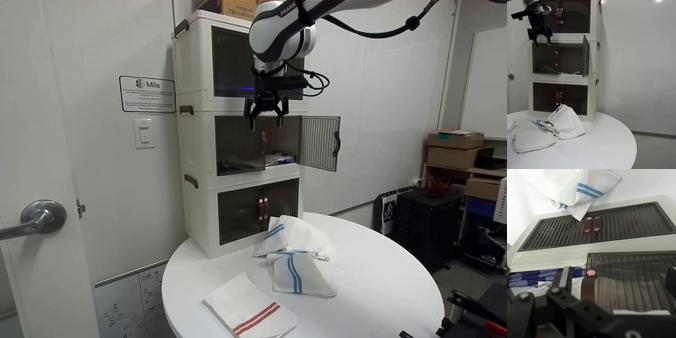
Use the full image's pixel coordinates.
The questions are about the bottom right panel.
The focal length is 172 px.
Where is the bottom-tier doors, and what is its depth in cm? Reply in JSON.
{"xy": [635, 220], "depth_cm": 46.5}
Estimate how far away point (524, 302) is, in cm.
10.2
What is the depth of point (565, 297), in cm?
10.9
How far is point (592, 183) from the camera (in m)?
0.510
